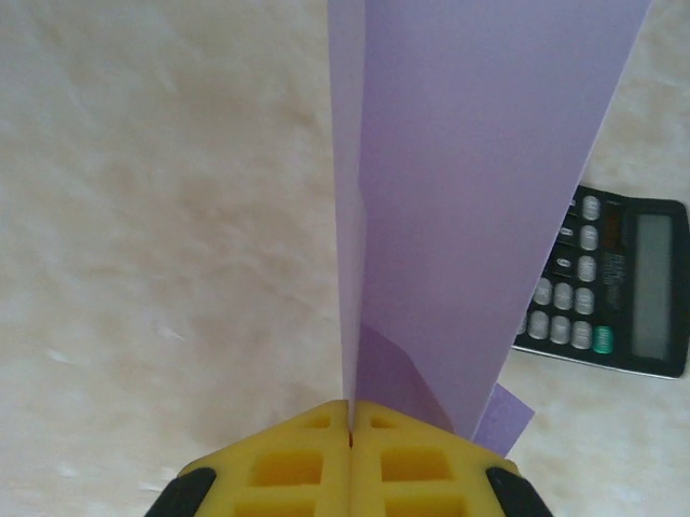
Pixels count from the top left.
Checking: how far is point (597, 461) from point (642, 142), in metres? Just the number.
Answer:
0.248
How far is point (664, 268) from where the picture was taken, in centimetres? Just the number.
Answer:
26.9
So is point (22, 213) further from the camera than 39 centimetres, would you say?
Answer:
No.
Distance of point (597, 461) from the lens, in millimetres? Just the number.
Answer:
273
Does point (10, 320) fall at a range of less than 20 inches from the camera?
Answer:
Yes.
